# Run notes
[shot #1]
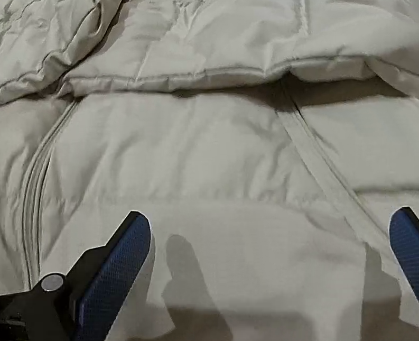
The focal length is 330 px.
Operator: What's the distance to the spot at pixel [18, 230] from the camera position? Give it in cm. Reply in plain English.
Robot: The camera sees the spot at pixel [18, 230] at a depth of 15.1cm.
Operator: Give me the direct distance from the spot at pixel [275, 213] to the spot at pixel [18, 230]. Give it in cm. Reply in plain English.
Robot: A string stretched from the spot at pixel [275, 213] to the spot at pixel [18, 230] would measure 13.2cm.
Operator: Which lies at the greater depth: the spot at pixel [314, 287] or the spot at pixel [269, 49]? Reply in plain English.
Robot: Checking the spot at pixel [314, 287] against the spot at pixel [269, 49], the farther from the camera turns out to be the spot at pixel [269, 49].
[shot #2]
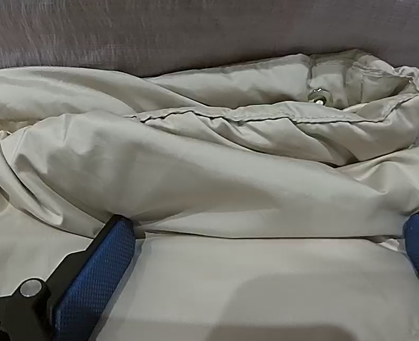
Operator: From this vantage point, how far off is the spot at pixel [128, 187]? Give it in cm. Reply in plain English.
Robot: The photo places the spot at pixel [128, 187] at a depth of 10.6cm.
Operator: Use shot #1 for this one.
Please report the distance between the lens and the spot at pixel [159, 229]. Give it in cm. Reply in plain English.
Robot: The range from the camera to the spot at pixel [159, 229] is 13.5cm.
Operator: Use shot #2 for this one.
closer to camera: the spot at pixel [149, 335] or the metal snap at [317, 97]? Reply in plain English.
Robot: Measured from the camera, the closer of the spot at pixel [149, 335] and the metal snap at [317, 97] is the spot at pixel [149, 335].
